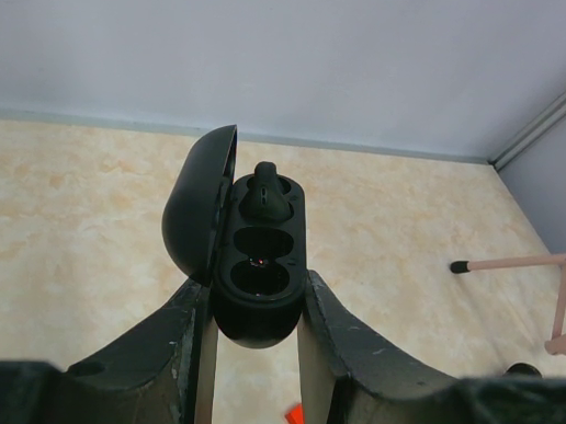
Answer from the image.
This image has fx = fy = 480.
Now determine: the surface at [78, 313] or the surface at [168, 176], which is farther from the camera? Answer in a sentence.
Given the surface at [78, 313] and the surface at [168, 176], the farther one from the lens is the surface at [168, 176].

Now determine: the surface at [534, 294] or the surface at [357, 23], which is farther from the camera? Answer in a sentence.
Given the surface at [534, 294] and the surface at [357, 23], the farther one from the lens is the surface at [534, 294].

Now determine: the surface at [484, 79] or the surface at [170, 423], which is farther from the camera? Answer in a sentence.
Given the surface at [484, 79] and the surface at [170, 423], the farther one from the lens is the surface at [484, 79].

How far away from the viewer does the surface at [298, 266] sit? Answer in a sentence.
The surface at [298, 266] lies at roughly 12.3 centimetres from the camera.

